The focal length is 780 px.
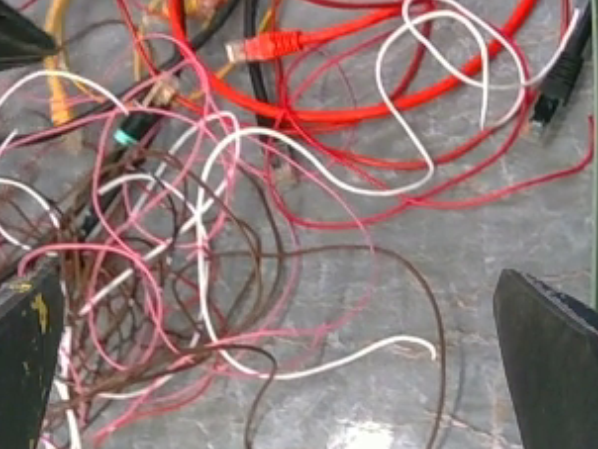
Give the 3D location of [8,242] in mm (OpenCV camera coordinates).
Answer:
(-167, 10, 443)

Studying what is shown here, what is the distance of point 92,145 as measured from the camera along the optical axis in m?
0.45

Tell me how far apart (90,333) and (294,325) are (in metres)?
0.11

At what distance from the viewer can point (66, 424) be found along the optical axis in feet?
1.26

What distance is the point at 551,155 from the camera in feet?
1.10

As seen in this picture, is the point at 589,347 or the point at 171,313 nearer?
the point at 589,347

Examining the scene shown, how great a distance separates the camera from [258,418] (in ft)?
1.14

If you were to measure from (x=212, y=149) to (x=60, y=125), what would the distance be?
10.9cm

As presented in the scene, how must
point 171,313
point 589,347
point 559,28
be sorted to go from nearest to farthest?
point 589,347
point 559,28
point 171,313

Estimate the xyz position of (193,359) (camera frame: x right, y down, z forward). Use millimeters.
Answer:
(-50, 63, 369)

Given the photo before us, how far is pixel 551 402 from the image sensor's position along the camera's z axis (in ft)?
0.40

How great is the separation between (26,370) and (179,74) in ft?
1.05

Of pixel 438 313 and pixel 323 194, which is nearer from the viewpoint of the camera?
pixel 438 313

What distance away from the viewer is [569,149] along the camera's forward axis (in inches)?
13.07

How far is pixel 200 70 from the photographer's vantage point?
0.41 meters

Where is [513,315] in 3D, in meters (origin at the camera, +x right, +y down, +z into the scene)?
(0.039, 0.016, 0.141)

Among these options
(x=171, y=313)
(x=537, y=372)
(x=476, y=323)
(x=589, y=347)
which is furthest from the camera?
(x=171, y=313)

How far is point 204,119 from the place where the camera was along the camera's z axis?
395 millimetres

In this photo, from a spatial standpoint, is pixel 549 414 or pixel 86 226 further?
pixel 86 226

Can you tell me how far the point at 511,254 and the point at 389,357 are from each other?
68 millimetres

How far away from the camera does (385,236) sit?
1.157 ft

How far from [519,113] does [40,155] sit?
28.0 centimetres

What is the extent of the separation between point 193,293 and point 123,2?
0.668 feet
